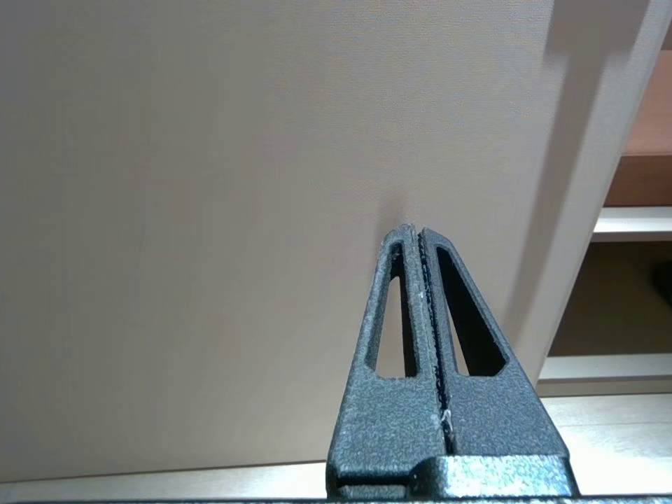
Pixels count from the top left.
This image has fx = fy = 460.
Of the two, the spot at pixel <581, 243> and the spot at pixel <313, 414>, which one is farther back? spot at pixel <313, 414>
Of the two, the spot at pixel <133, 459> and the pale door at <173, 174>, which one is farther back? spot at pixel <133, 459>
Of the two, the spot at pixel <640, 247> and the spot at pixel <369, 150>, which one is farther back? spot at pixel <640, 247>
